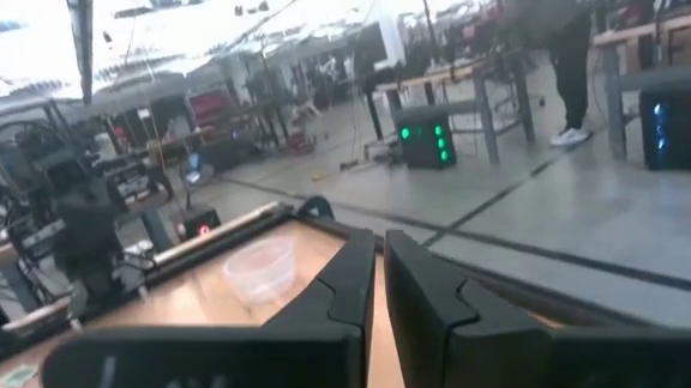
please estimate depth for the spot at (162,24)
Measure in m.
4.309 m.
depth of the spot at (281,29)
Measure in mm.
4814 mm.
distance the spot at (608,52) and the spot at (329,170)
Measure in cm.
281.3 cm.
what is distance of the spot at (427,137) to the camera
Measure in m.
3.597 m.
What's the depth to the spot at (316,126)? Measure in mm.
5138 mm.
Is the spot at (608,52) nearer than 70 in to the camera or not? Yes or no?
No.
